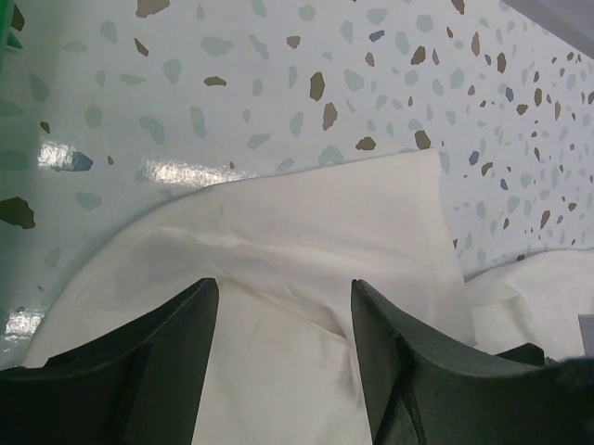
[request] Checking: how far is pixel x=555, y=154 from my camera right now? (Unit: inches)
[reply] Roughly 16.4 in from the viewpoint.
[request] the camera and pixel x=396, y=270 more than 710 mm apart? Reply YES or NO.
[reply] NO
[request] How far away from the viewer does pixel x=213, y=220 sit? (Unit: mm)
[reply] I'd say 239 mm.
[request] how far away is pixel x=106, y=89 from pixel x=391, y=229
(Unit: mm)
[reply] That's roughly 231 mm.
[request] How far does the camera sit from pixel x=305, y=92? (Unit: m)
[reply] Depth: 0.260 m.
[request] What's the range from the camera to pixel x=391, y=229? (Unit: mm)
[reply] I'd estimate 312 mm.
